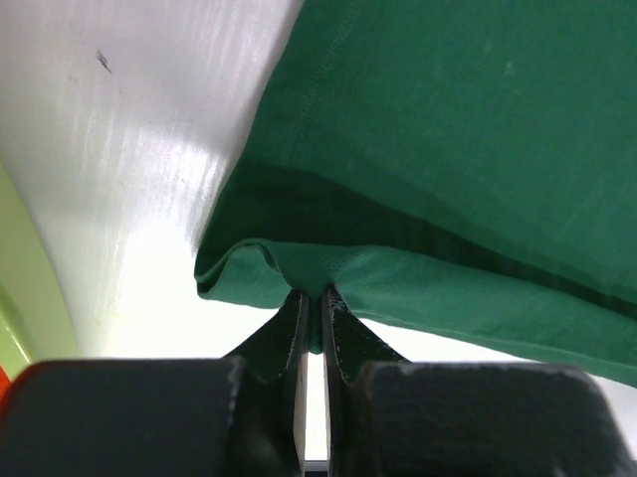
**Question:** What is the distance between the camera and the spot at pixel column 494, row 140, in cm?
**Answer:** 19.5 centimetres

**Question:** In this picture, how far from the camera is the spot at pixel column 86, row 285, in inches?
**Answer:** 7.6 inches

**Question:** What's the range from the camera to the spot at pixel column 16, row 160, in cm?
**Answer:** 15.1 centimetres

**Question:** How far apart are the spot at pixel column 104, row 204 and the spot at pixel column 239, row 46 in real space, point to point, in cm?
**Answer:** 8.9 centimetres

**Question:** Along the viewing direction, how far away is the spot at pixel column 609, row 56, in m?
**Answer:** 0.180 metres

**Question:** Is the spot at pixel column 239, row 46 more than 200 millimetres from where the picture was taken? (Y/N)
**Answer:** N

